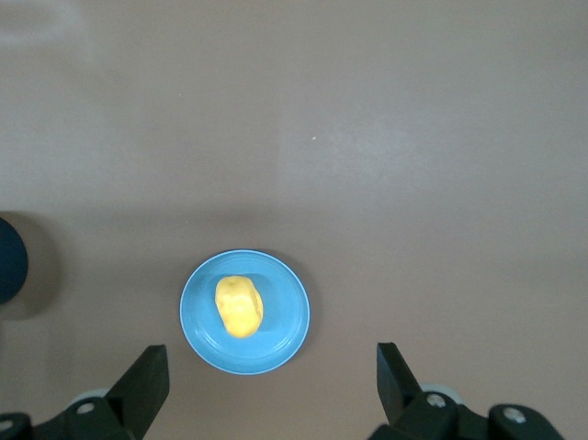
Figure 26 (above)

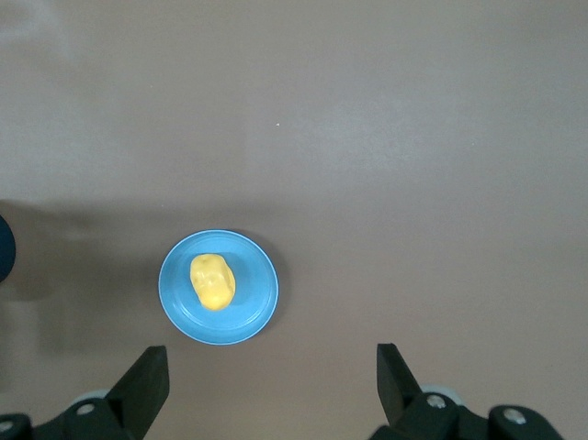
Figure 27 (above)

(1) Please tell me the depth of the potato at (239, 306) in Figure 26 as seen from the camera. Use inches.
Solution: 19.8 inches
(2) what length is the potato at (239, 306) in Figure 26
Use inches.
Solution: 3.5 inches
